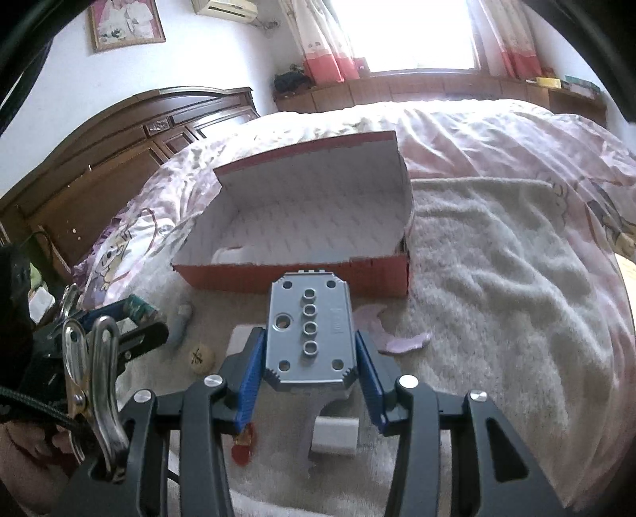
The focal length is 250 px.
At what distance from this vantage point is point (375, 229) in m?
0.262

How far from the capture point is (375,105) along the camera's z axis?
1.056 meters

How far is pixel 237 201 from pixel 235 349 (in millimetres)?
266

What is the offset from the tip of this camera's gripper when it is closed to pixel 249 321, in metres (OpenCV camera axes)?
(-0.061, 0.014, 0.113)

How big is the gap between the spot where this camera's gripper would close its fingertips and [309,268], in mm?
78

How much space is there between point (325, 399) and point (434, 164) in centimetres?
36.5

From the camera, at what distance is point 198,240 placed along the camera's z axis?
0.323 meters

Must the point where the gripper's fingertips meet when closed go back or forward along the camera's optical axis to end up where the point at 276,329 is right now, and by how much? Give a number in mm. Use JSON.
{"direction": "back", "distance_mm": 18}

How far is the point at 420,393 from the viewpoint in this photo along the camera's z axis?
66 millimetres

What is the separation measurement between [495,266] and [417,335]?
0.353ft

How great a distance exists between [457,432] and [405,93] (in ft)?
8.099

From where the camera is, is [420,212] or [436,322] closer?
[436,322]

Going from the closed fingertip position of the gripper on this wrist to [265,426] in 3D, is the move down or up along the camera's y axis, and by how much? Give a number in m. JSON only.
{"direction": "down", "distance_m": 0.087}

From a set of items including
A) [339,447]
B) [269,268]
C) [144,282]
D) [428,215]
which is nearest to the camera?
[339,447]

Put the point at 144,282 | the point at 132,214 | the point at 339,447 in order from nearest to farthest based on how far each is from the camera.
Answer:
the point at 339,447 < the point at 144,282 < the point at 132,214

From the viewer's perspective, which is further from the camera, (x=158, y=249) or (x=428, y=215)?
(x=158, y=249)

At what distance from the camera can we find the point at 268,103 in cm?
194.9

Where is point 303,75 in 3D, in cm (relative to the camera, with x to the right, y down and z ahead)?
(-4.5, -200.0, 189.1)

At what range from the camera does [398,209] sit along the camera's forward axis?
0.890ft

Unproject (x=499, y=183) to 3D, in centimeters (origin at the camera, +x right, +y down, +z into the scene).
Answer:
(25.7, -11.8, 23.4)

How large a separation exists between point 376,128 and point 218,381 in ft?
1.770

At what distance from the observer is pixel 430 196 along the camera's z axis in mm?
271

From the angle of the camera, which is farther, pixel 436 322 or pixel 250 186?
pixel 250 186

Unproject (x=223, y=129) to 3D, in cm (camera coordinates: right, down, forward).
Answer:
(-56.3, -96.1, 137.3)

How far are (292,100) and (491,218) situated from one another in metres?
2.504

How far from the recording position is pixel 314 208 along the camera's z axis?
0.328 m

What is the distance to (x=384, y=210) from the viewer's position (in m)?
0.278
